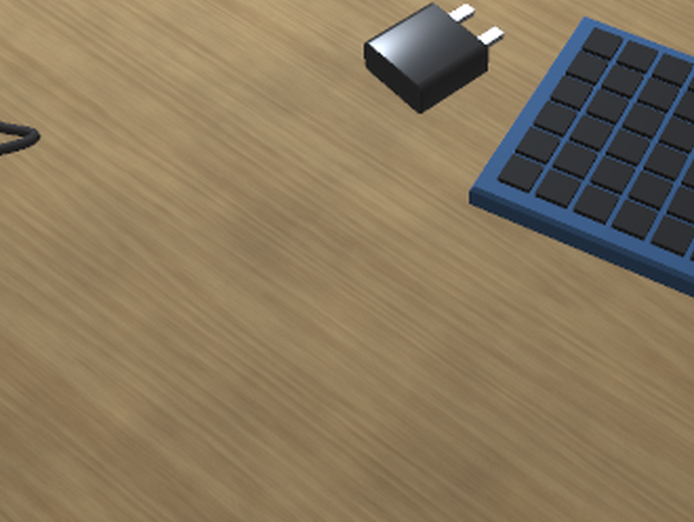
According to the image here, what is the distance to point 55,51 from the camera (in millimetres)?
688

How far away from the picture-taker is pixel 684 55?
0.649m

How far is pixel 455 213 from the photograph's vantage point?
61.6 cm

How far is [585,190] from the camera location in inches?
23.57

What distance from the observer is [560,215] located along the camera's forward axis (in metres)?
0.595

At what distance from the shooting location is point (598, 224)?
591 mm

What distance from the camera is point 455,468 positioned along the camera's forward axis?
54.2cm

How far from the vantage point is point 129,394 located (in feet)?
1.872

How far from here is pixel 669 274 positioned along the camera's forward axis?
0.576 metres
